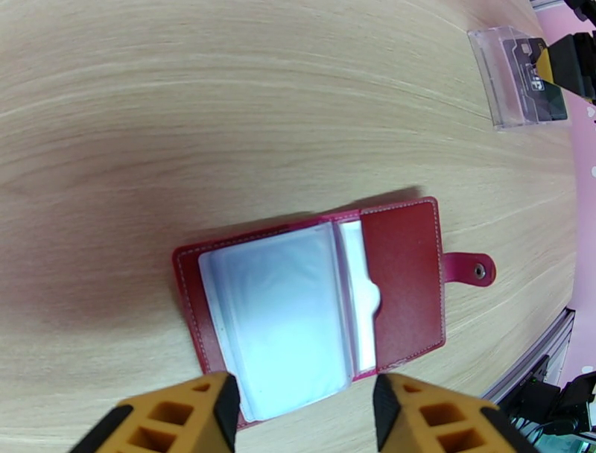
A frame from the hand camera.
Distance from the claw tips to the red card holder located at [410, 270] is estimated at 114 mm.
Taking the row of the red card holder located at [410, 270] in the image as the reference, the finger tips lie below it.
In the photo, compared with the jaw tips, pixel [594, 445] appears lower.
